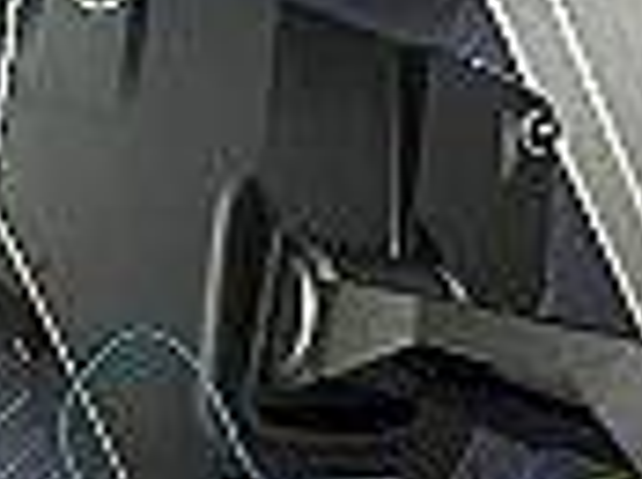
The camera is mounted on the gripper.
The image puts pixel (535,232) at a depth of 0.813 m.
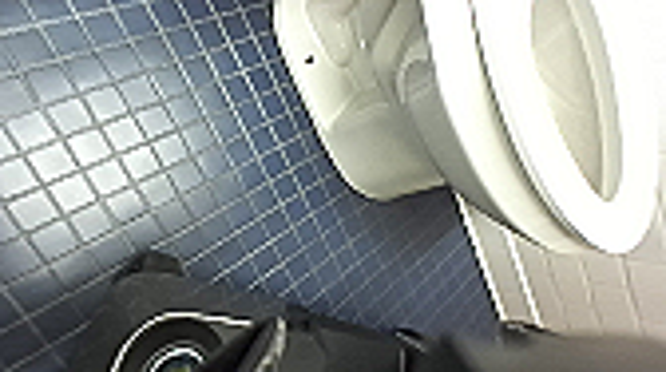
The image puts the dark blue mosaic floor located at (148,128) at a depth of 0.576 m.
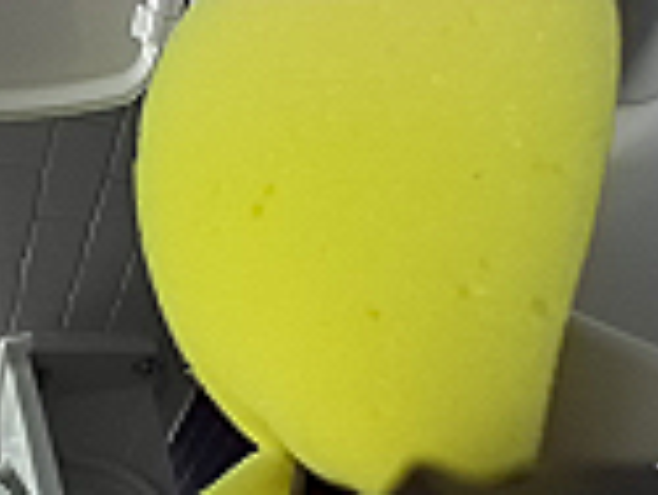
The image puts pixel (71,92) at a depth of 0.263 m.
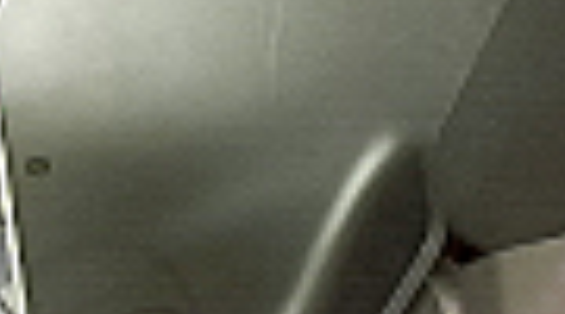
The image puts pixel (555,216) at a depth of 0.399 m.
